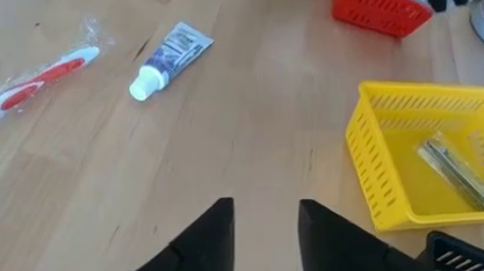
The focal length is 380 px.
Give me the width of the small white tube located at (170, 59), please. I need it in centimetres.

roughly 2.7 cm

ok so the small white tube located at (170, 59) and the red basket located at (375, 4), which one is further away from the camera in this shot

The red basket is the farther one.

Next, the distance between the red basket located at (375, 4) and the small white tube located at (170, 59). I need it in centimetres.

22.0 cm or so.

